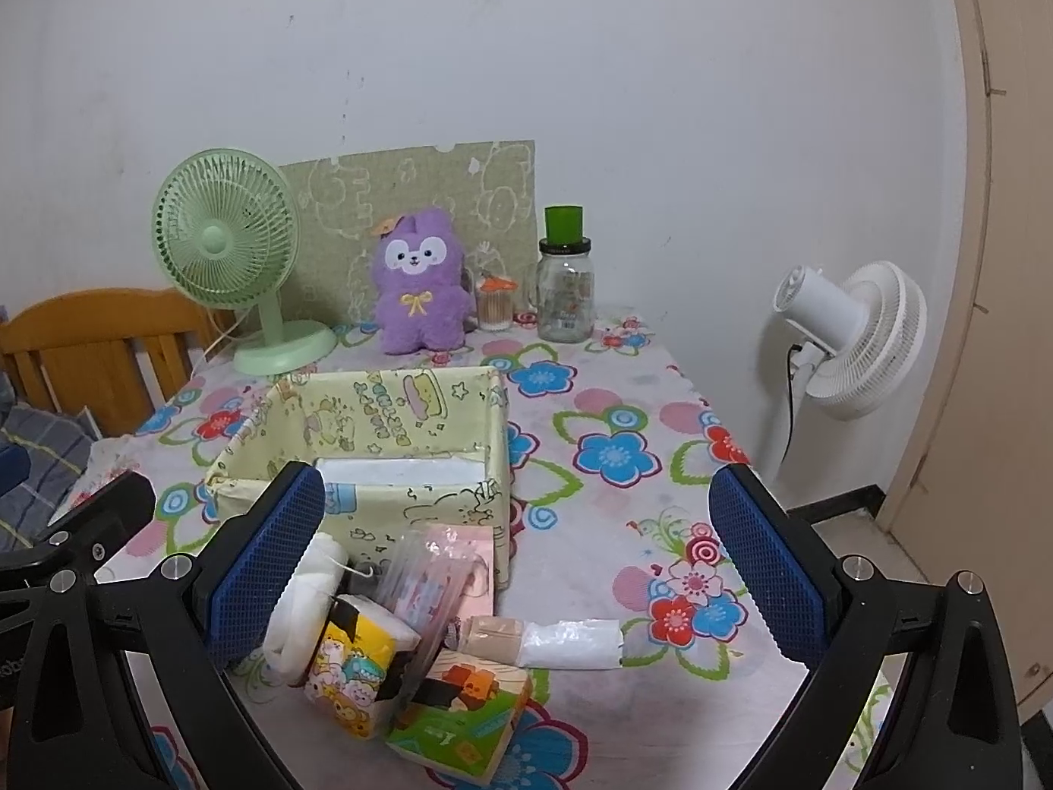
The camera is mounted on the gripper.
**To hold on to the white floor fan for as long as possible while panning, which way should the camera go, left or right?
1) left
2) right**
2

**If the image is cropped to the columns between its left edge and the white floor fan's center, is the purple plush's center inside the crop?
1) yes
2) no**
1

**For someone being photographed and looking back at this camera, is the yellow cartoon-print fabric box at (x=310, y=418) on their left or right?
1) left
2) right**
2

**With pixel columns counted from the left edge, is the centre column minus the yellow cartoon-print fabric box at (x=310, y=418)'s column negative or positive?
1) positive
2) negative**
1

